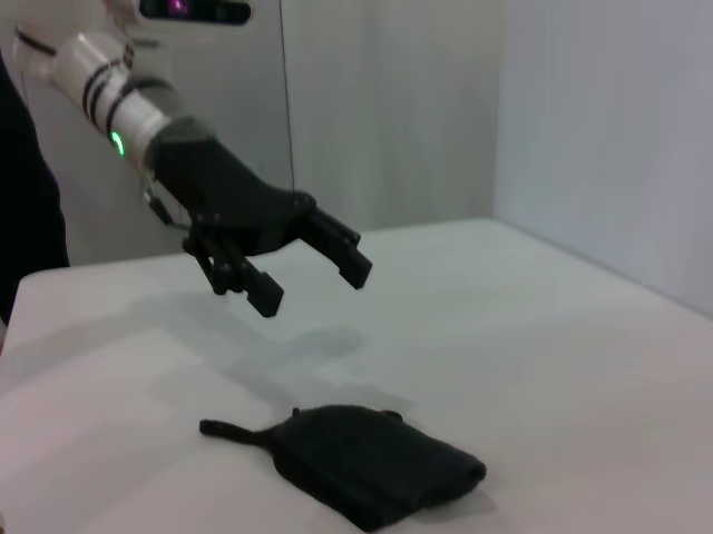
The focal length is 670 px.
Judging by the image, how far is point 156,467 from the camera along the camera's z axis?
16.20 inches

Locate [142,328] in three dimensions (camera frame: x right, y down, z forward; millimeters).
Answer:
(-195, 52, 596)

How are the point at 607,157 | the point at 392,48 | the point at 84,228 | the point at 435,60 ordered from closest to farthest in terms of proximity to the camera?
the point at 607,157 → the point at 435,60 → the point at 392,48 → the point at 84,228

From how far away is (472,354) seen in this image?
21.51 inches

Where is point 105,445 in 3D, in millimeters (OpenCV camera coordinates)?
(-165, 112, 434)

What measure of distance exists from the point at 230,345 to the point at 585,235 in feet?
1.374

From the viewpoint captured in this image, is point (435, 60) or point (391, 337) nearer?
point (391, 337)

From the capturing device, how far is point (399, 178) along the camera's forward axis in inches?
59.73

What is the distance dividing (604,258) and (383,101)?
0.916 meters

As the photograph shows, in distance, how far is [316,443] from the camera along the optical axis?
395 mm

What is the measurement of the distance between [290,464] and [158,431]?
0.106 metres

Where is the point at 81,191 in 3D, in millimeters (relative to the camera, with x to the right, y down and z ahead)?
(-818, -225, 1974)

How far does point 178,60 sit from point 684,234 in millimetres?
1817

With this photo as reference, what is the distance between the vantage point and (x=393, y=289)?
67.7 centimetres

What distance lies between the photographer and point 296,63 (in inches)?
83.91

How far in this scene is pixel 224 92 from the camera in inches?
85.78

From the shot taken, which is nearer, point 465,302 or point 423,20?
point 465,302

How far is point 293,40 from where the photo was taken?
2.140m

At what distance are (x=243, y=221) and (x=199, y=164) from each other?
0.052 m

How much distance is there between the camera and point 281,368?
527 millimetres

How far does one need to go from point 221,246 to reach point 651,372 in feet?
1.113

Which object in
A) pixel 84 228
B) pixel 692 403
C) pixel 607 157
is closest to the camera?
pixel 692 403

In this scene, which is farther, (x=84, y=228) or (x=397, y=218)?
(x=84, y=228)
